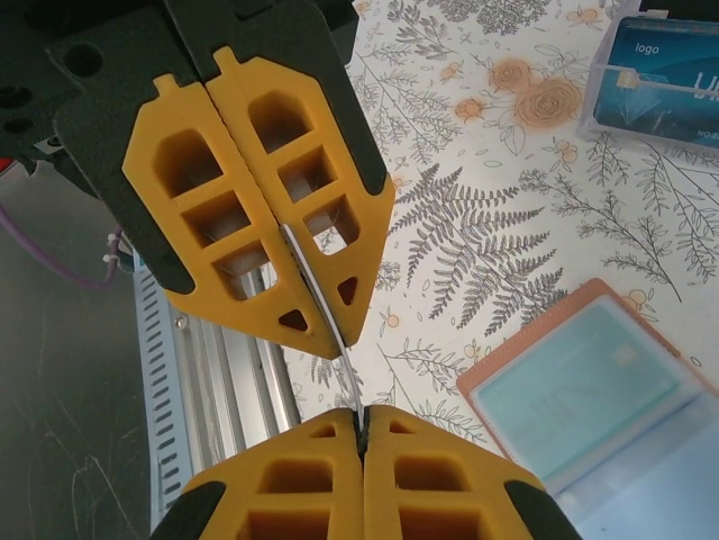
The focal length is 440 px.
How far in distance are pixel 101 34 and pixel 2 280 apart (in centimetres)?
58.4

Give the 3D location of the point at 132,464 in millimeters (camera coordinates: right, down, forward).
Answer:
(-187, 160, 360)

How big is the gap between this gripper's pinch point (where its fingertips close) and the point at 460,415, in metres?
0.189

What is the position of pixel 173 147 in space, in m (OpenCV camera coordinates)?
(-0.035, -0.023, 0.082)

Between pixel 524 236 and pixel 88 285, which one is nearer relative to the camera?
pixel 524 236

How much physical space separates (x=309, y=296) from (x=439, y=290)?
215 millimetres

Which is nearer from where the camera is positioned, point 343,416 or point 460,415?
point 343,416

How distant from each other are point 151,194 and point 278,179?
2.3cm

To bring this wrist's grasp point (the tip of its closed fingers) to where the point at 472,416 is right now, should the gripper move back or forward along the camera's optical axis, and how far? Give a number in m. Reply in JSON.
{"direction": "forward", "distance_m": 0.168}

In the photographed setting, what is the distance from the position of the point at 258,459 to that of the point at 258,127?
2.42 inches

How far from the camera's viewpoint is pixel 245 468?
0.219 feet

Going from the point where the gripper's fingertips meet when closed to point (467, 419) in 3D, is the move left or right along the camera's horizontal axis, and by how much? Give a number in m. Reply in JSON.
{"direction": "right", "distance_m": 0.063}

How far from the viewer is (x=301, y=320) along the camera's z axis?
0.319 feet

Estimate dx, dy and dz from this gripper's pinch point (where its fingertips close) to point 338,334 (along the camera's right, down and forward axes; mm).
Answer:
(-5, -20, 1)

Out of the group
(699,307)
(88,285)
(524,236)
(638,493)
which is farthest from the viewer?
(88,285)

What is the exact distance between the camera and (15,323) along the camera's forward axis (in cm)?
49.7

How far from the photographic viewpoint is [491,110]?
331 mm

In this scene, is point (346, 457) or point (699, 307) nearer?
point (346, 457)

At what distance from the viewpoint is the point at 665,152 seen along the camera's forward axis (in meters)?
0.265

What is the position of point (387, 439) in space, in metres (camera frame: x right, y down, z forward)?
(0.005, 0.029, 0.076)

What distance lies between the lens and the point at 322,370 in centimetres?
31.5

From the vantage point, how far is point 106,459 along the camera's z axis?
14.71 inches

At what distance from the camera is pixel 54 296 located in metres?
0.491

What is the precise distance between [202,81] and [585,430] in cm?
23.7

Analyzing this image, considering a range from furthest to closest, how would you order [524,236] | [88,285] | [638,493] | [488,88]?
[88,285]
[488,88]
[524,236]
[638,493]

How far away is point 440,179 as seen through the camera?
1.080ft
